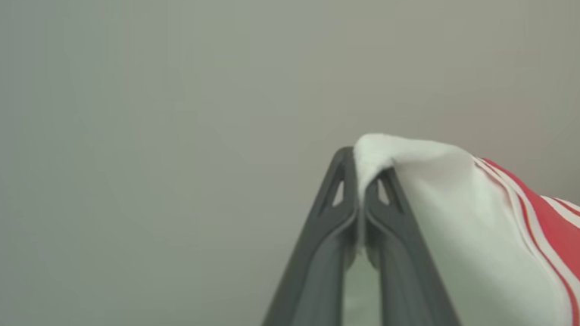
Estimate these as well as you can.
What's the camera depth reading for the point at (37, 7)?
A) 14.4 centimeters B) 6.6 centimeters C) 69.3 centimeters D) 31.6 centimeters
D
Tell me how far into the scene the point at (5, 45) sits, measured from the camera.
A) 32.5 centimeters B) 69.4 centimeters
A
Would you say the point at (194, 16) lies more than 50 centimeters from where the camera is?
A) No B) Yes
A
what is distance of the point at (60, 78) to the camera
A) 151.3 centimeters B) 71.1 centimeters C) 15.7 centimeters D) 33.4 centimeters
D
